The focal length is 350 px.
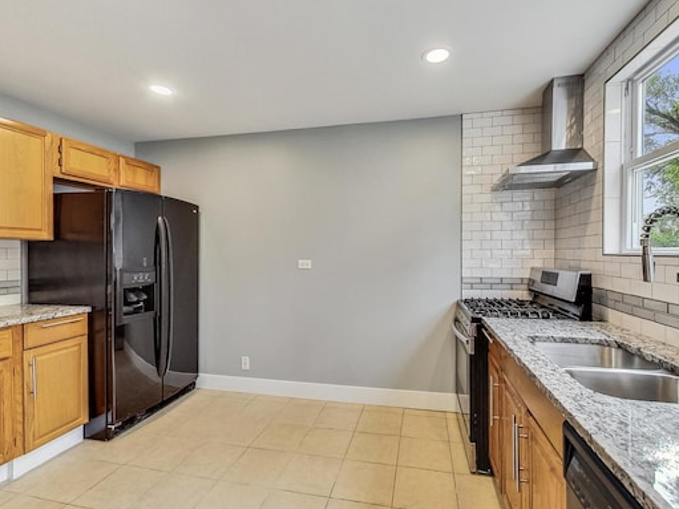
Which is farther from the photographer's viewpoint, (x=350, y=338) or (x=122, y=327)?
(x=350, y=338)

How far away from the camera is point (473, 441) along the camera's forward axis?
209 centimetres

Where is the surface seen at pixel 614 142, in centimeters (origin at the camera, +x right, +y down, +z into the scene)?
(160, -65, 200)

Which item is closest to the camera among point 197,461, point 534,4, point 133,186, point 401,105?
point 534,4

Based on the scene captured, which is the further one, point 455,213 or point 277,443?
point 455,213

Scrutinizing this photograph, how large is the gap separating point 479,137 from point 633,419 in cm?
250

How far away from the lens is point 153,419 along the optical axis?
281cm

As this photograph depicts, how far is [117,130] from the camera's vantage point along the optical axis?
3.30m

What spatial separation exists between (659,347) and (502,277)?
1419 millimetres

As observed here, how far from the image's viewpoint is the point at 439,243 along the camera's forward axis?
2955mm

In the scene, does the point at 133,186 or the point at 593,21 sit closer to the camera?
the point at 593,21

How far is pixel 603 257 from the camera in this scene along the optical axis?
2.02m

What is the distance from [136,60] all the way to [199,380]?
8.95 feet

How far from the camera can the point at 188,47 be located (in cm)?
201

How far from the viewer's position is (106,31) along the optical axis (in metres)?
1.87

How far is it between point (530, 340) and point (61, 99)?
11.4 ft

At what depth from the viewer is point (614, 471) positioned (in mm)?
680

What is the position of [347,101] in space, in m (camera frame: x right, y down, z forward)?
(0.07, -1.16, 2.68)

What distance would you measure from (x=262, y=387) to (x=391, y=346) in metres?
1.30

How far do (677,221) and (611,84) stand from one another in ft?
2.98

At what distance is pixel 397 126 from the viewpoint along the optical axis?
3044 millimetres

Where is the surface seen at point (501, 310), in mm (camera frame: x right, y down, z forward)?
(1087, 377, 2287)

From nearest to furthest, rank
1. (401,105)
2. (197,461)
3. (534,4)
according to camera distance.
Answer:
(534,4) → (197,461) → (401,105)
